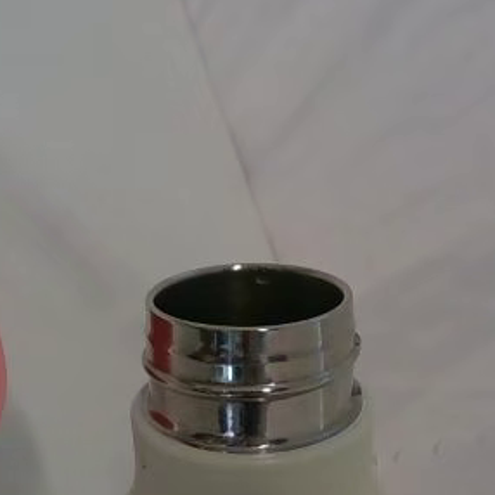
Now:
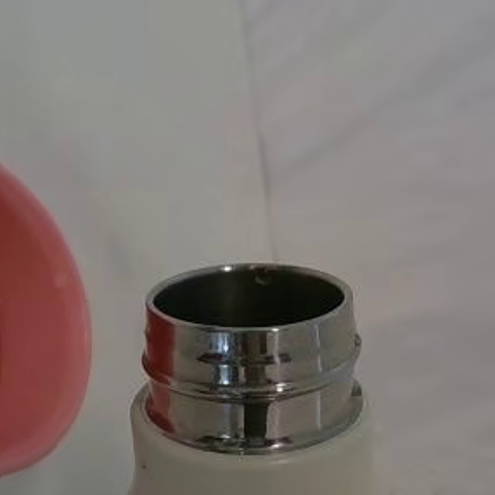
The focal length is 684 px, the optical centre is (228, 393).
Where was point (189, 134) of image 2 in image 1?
[148, 141]
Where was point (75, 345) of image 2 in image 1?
out of view
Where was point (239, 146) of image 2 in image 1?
[207, 141]
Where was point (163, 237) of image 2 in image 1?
[137, 246]
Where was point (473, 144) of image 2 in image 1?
[434, 78]
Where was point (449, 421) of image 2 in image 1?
[473, 363]
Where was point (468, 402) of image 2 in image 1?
[488, 339]
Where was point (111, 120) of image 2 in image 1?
[59, 146]
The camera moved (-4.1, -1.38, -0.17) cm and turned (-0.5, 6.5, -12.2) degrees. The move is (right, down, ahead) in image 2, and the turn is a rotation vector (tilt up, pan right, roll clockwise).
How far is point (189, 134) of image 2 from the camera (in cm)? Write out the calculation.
Match in image 1: (148, 141)
Lens distortion: small
Corrected for the turn = (148, 141) rotated by (0.5, -6.5, 12.2) degrees = (125, 111)
Parallax in x = 125 - 189 = -64 px
Pixels from centre = 125 - 228 = -103 px
Depth = (focal length × move right - pixels from centre × move ahead) / parallax = (684 × (-4.1) - (-103) × (-0.17)) / (-64) = (-2804.4 - 17.51) / (-64) = -2821.91 / (-64) = 44.1 cm
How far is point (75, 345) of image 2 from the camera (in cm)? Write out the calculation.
Match in image 1: out of view, so can't triangulate
Depth ≈ 17.3 cm
